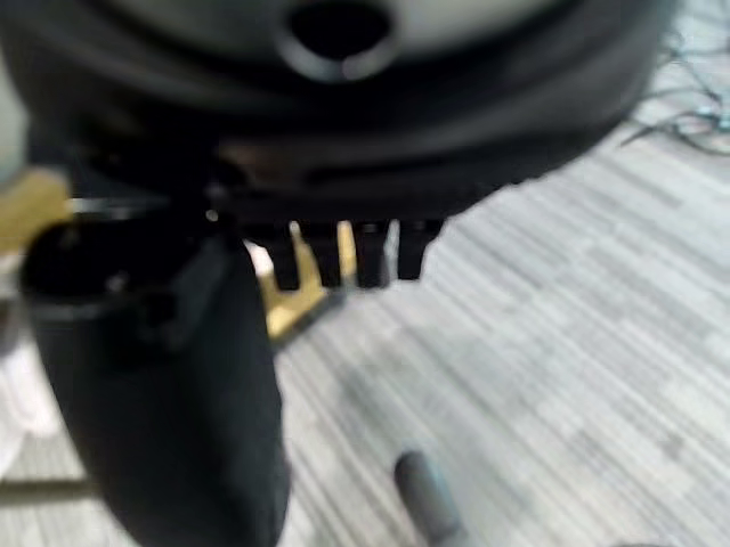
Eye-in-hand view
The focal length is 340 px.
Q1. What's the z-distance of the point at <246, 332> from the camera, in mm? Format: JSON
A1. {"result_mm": 79}

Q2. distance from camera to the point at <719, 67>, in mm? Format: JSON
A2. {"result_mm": 701}

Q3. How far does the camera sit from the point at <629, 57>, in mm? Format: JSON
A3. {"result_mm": 51}

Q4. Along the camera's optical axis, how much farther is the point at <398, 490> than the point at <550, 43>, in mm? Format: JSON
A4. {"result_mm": 457}

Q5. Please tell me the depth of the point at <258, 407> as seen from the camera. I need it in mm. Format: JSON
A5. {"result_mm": 87}

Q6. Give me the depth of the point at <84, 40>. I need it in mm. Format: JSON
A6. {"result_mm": 41}

